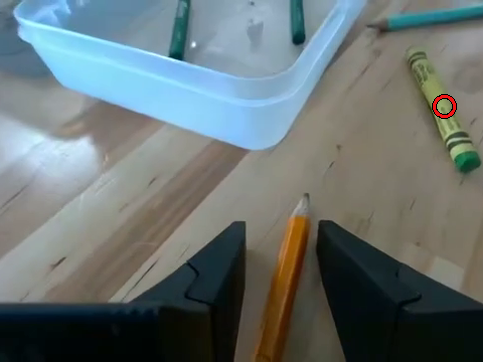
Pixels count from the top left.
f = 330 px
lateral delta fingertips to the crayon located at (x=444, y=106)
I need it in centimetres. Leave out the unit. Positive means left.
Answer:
-6.8
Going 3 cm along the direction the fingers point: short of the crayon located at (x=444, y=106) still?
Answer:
yes
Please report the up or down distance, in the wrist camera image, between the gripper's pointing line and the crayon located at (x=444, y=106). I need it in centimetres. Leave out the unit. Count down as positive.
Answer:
-4.0
